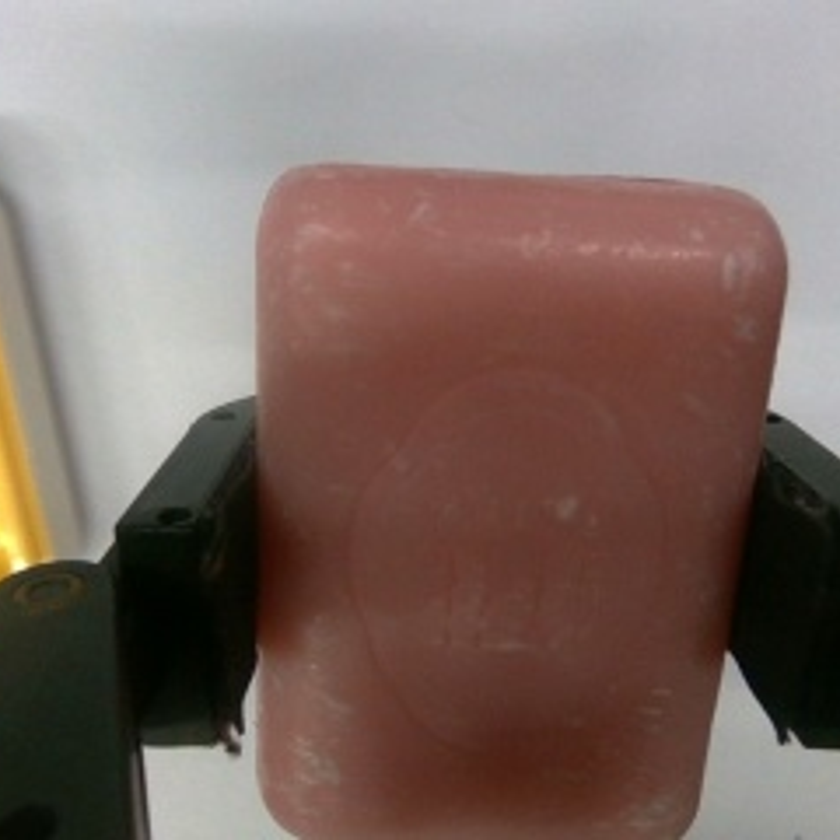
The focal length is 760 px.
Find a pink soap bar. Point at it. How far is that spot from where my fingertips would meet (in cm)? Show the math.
Where the fingertips would meet: at (467, 478), depth ≈ 11.2 cm
Pink soap bar: at (519, 323), depth ≈ 7.4 cm
Forward = object depth - fingertip depth = 7.4 - 11.2 = -3.8 cm
Right of the fingertips ≈ 0.2 cm
Down from the fingertips ≈ -1.8 cm
Total distance = √(forward² + right² + down²) = √((-3.8)² + 0.2² + (-1.8)²) = 4.2 cm
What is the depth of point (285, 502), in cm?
8.1
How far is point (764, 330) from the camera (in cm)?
7.6
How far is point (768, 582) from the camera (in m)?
0.081
